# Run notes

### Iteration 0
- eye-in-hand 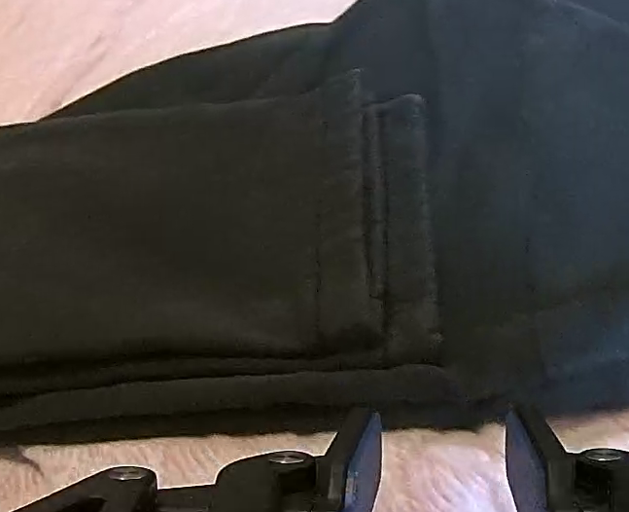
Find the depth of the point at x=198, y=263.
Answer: About 0.257 m.
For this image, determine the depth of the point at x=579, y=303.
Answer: About 0.203 m.
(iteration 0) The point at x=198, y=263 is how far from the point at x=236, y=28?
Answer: About 0.262 m.
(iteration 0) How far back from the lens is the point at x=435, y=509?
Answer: About 0.187 m.

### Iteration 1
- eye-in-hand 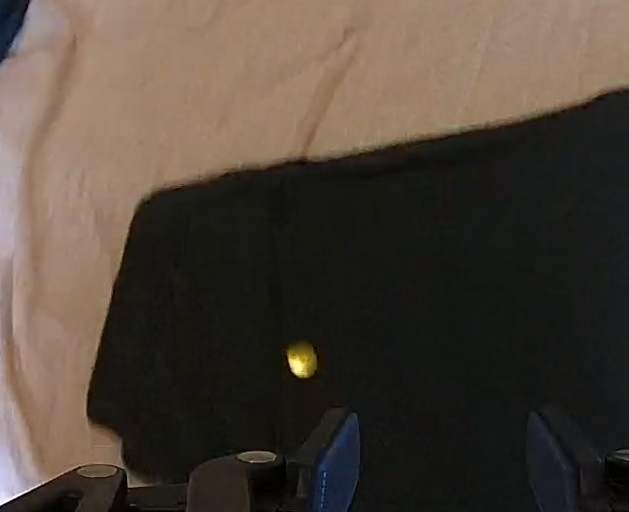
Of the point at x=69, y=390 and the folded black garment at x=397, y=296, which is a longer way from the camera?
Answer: The point at x=69, y=390.
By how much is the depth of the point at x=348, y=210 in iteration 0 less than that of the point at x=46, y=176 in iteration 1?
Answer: 0.264 m.
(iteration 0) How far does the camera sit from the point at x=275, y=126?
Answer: About 0.299 m.
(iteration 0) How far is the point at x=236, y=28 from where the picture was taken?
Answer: About 0.468 m.
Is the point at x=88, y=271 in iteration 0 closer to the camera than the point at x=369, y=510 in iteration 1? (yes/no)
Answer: Yes.
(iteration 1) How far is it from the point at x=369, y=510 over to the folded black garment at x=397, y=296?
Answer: About 0.104 m.
